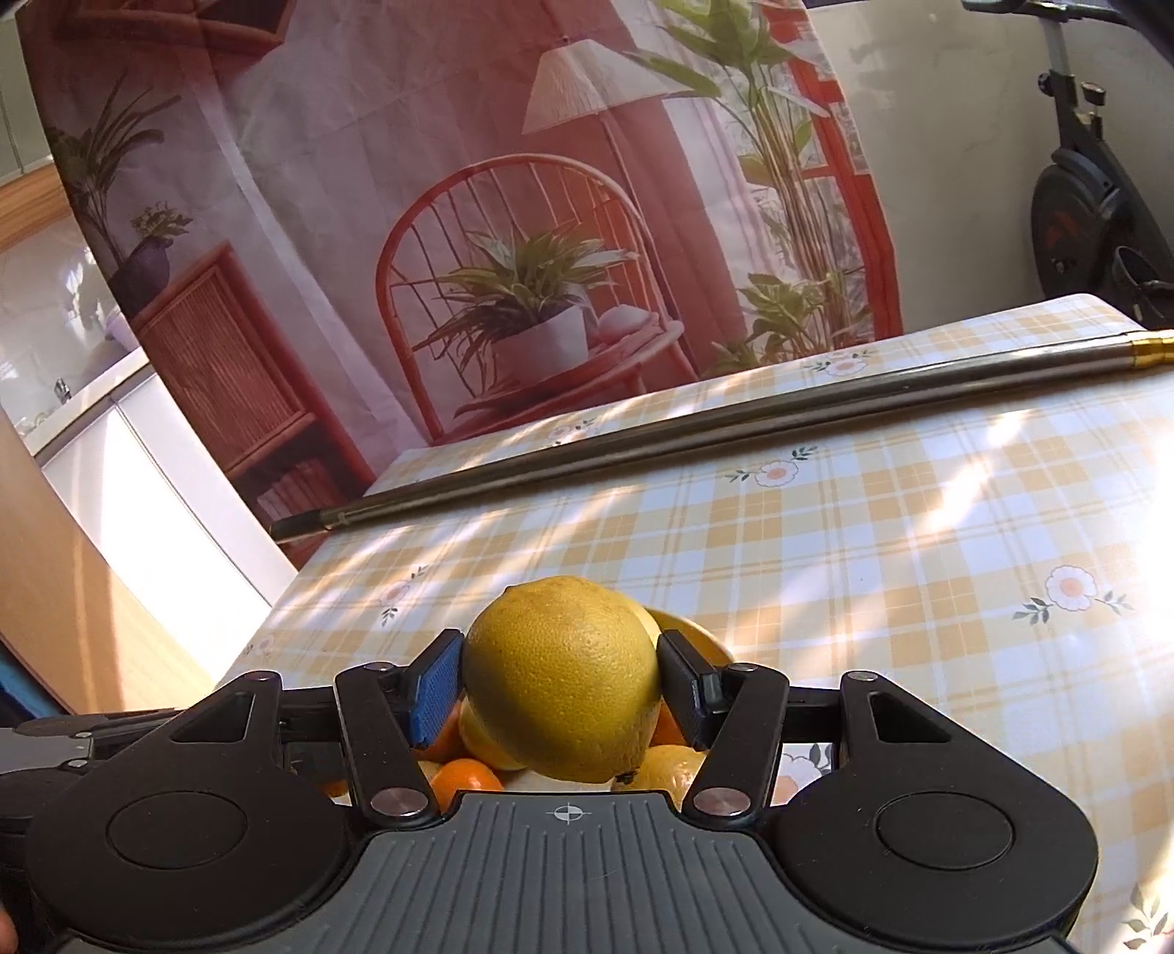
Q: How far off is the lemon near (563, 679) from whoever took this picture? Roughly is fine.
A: 113 mm
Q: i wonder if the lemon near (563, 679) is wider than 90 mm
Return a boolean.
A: false
